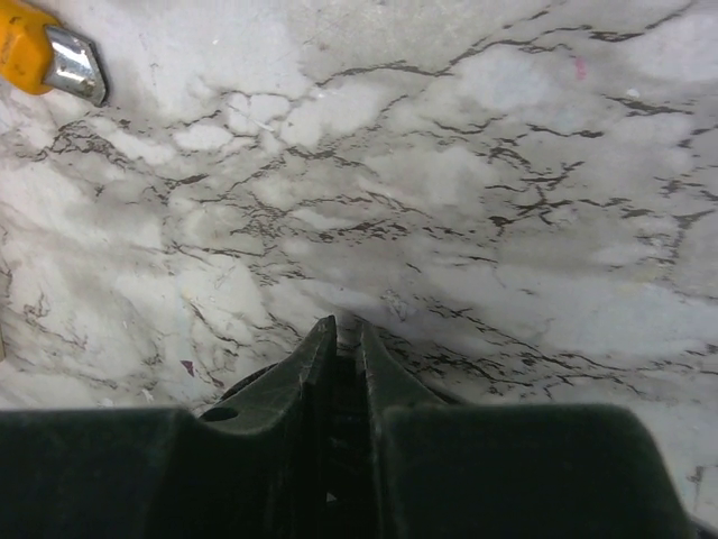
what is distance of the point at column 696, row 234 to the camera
Around 10.1 cm.

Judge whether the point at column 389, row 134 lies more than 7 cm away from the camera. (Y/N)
Y.

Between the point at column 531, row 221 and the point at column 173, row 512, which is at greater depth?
The point at column 531, row 221.

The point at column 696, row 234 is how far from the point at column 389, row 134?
Around 7.8 cm.

